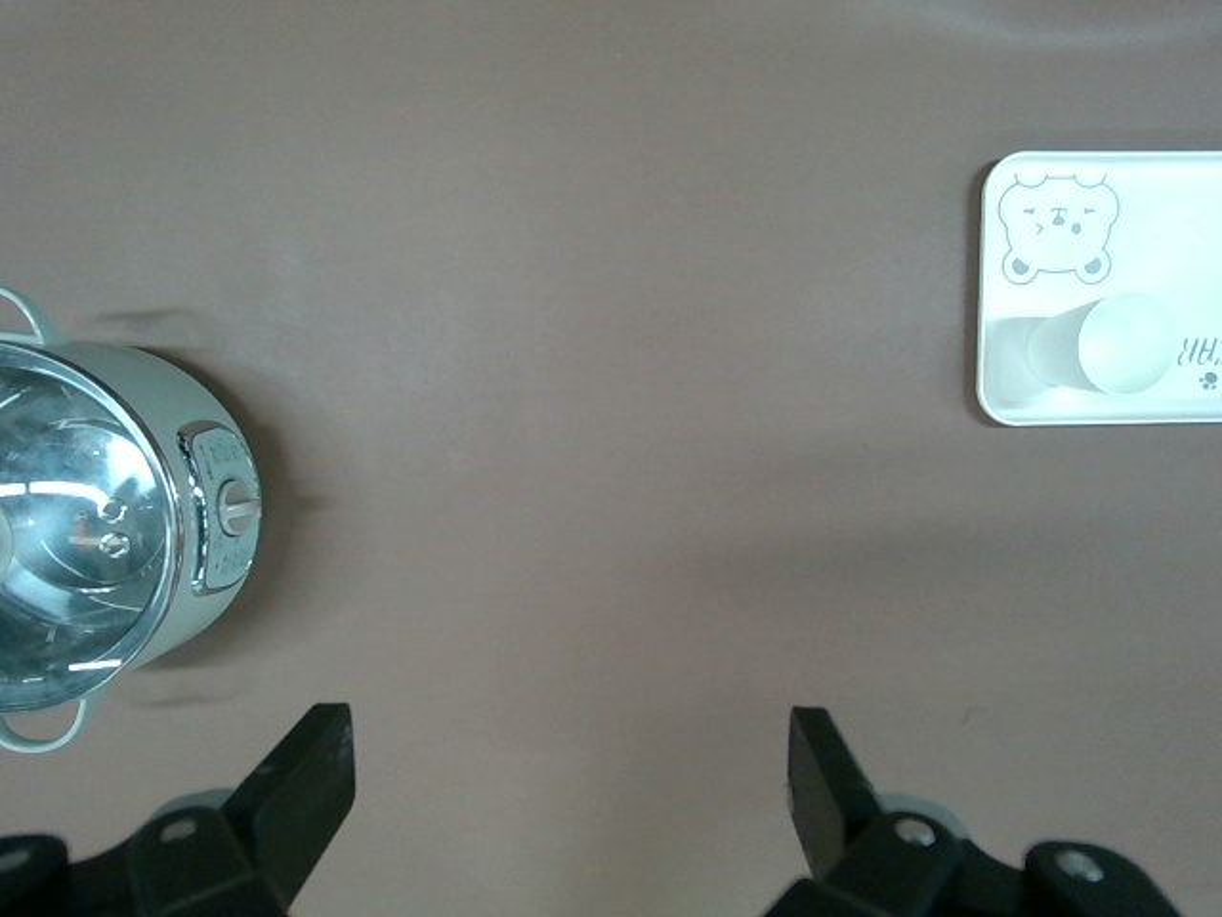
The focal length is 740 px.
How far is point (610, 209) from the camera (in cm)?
59.4
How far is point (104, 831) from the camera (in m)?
0.630
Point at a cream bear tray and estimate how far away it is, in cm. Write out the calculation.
Position in the image: (1100, 243)
Edges: (1099, 153), (1099, 423)
Size in pixels = 423 - 153 = 270 px
True size ≈ 22.2 cm
Depth = focal length × true size / size in pixels = 740 × 22.2 / 270 = 60.8 cm
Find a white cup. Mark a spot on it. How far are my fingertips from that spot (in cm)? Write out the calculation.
Where the fingertips would meet: pixel (570, 746), depth ≈ 16.4 cm
White cup: pixel (1110, 344), depth ≈ 52.8 cm
Forward = object depth - fingertip depth = 52.8 - 16.4 = 36.4 cm
Right of the fingertips ≈ 36.6 cm
Down from the fingertips ≈ -15.0 cm
Straight-line distance = √(forward² + right² + down²) = √(36.4² + 36.6² + (-15.0)²) = 53.8 cm
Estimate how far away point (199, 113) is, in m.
0.575
